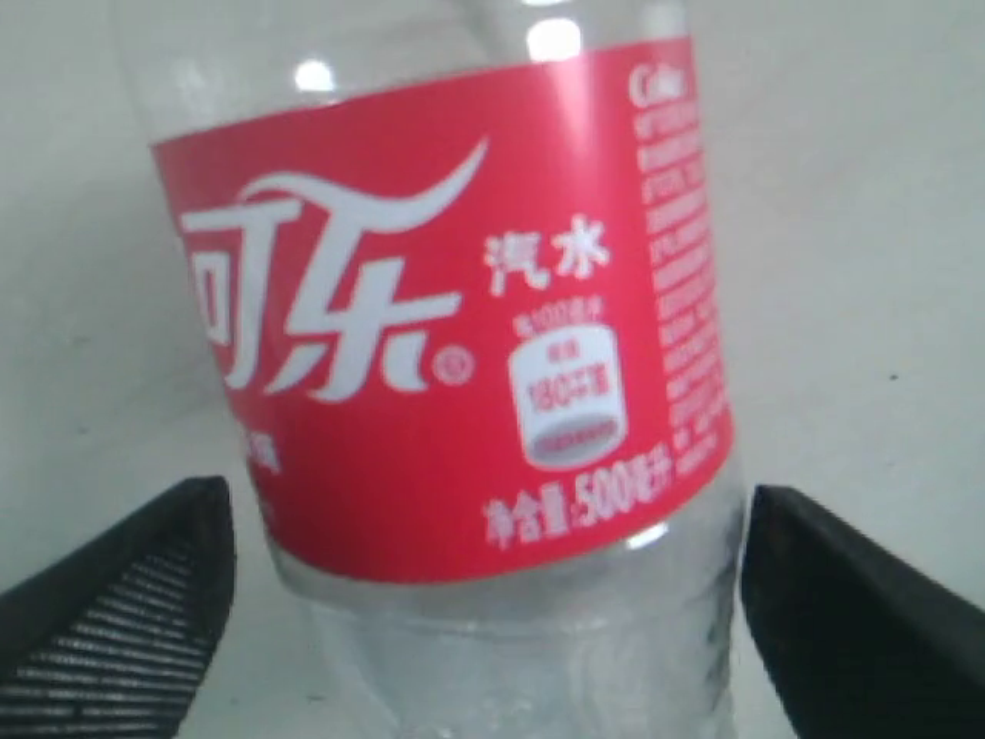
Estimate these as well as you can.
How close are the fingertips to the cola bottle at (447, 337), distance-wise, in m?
roughly 0.060 metres

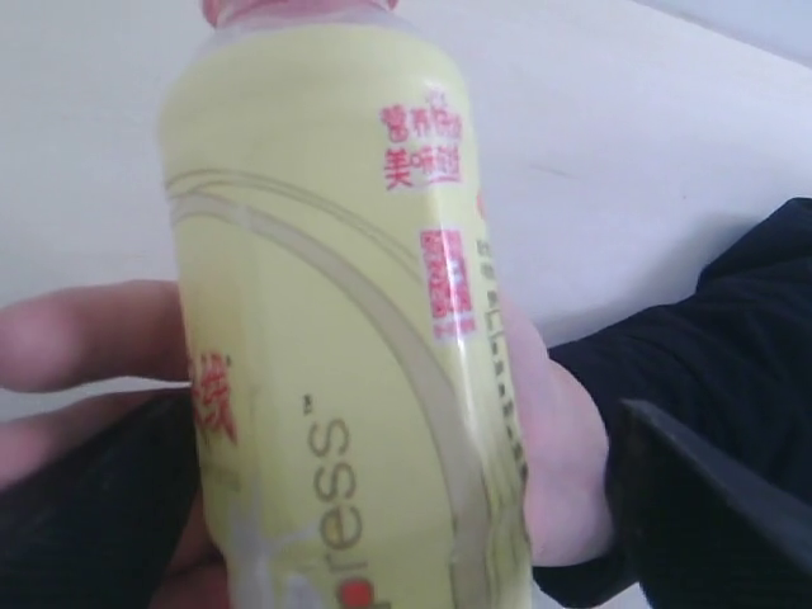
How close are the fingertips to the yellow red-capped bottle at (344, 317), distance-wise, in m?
roughly 0.043 metres

